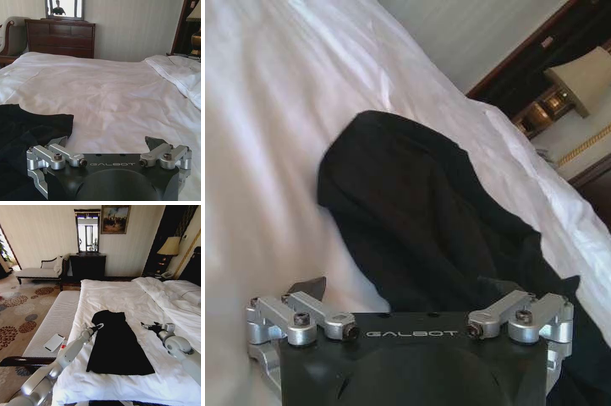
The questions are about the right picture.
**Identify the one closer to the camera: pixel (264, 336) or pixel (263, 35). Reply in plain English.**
Pixel (264, 336) and pixel (263, 35) differ in depth, and the closer of them is pixel (264, 336).

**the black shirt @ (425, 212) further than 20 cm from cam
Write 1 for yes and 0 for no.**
1

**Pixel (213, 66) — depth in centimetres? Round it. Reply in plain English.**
Seen from the camera, pixel (213, 66) lies at a depth of 23 cm.

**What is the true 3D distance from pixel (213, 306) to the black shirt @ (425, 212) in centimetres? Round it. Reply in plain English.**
Between pixel (213, 306) and the black shirt @ (425, 212), the distance is 20 cm.

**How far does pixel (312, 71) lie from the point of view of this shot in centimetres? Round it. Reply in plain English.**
The z-distance from the camera to pixel (312, 71) is 35 cm.

